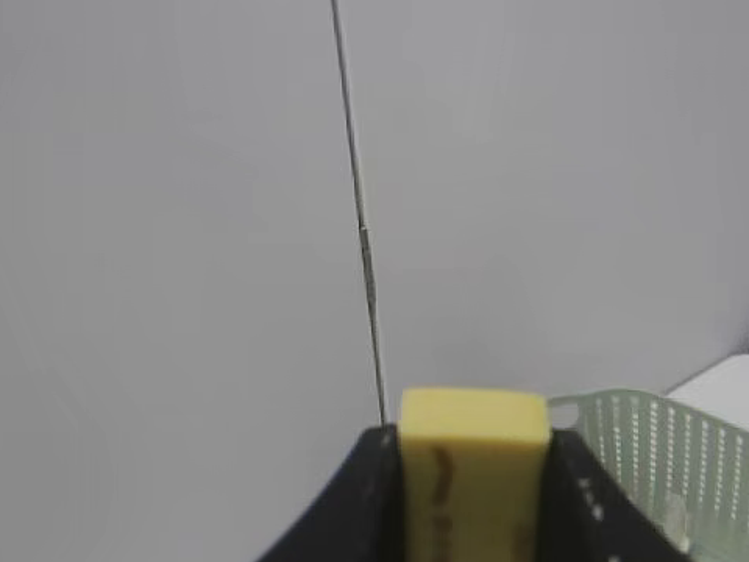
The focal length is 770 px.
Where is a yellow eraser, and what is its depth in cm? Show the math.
Position in the image: (475, 447)
Endpoints: (406, 501), (537, 501)
Size in pixels = 537 − 406 = 131 px
True size ≈ 1.8 cm
Depth = focal length × true size ÷ size in pixels = 770 × 1.8 ÷ 131 = 10.6 cm
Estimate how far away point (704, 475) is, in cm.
45.5
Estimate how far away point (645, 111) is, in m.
0.523
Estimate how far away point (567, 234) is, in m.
0.507
